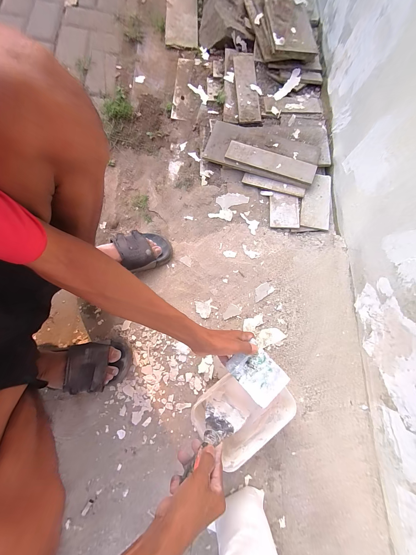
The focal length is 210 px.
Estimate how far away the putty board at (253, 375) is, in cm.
41.0
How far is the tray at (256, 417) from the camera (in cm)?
46.9
